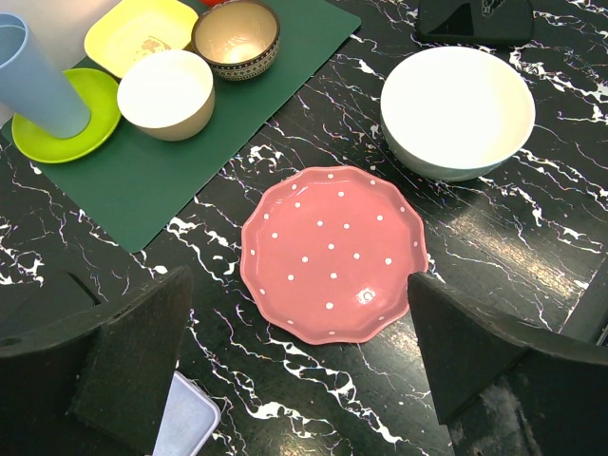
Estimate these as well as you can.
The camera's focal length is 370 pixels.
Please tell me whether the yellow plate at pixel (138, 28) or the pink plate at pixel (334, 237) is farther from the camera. yellow plate
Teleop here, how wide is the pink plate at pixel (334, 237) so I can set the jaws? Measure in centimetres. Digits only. 19.2
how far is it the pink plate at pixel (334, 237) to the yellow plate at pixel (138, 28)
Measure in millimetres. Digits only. 435
